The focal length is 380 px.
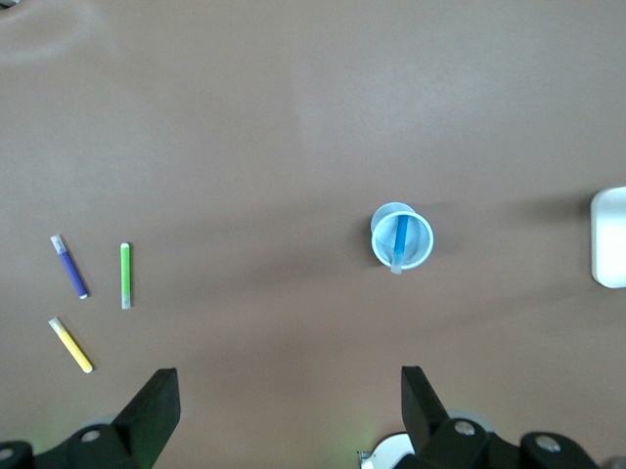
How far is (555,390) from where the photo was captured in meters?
0.698

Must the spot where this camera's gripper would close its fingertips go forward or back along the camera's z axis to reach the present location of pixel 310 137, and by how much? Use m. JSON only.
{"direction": "forward", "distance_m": 0.475}

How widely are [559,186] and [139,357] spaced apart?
2.784 ft

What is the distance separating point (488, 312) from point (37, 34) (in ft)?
3.042

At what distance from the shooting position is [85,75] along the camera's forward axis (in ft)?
2.149

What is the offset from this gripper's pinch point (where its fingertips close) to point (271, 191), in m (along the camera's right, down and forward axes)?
(-0.066, -0.139, 0.504)

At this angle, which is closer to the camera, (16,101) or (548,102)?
(548,102)

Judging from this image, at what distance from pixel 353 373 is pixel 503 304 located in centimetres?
30.5

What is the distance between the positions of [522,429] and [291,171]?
2.165ft

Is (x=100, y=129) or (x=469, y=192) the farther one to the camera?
(x=100, y=129)

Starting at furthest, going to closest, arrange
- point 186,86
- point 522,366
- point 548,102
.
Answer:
1. point 522,366
2. point 186,86
3. point 548,102

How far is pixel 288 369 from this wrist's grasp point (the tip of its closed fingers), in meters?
0.620

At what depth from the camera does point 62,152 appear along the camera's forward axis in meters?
0.691

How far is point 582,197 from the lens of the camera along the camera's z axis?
616mm

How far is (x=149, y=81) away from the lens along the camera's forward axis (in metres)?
0.646

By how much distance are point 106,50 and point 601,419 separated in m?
1.112

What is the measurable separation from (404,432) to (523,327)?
31.1cm

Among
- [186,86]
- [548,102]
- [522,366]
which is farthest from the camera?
[522,366]

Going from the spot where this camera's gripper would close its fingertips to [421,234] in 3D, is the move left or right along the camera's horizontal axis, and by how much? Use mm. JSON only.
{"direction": "right", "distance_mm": 178}

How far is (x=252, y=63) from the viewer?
0.622 m

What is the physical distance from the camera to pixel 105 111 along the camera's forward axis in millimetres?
666

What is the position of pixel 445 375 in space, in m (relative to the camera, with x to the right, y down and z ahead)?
(0.247, 0.265, 0.714)

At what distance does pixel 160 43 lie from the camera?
2.064 ft

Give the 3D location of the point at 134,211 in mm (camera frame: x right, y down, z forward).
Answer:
(-337, -46, 703)

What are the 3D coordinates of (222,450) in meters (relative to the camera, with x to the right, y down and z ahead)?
(-0.200, 0.464, 0.809)

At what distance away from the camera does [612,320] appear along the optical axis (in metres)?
0.657
